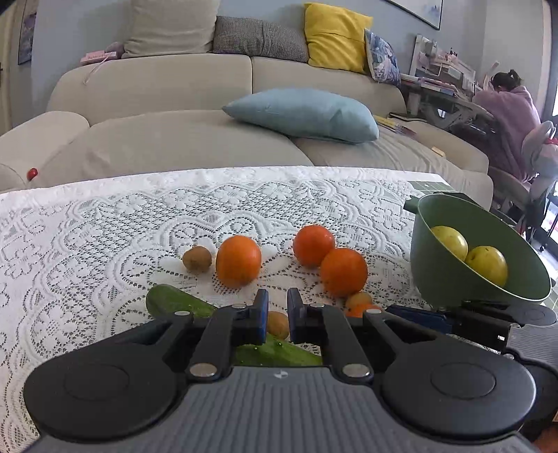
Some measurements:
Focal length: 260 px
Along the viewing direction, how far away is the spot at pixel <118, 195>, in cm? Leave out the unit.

34.8

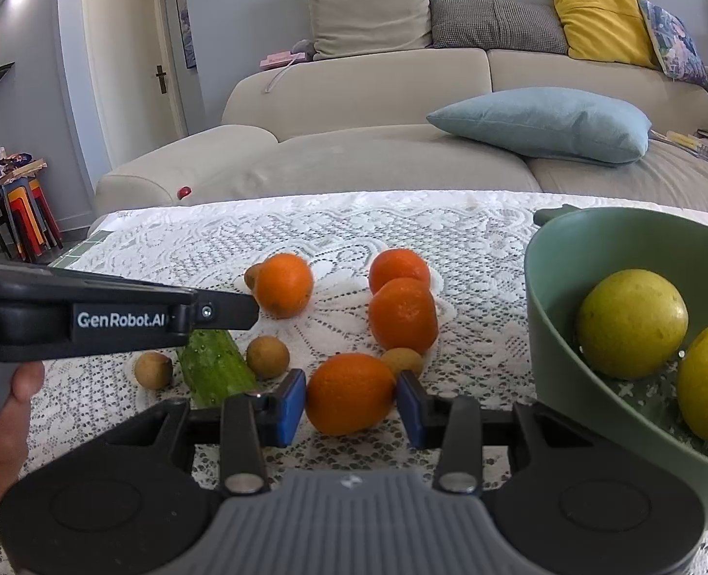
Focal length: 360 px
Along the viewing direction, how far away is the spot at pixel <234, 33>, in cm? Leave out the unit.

124.1

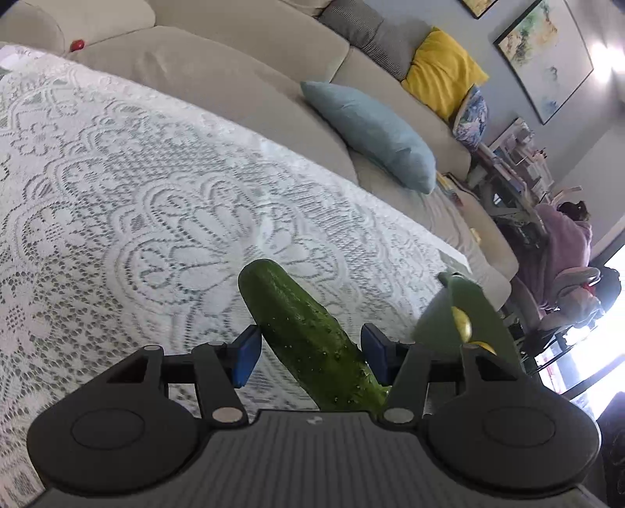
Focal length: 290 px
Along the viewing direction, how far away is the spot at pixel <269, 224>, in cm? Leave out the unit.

31.2

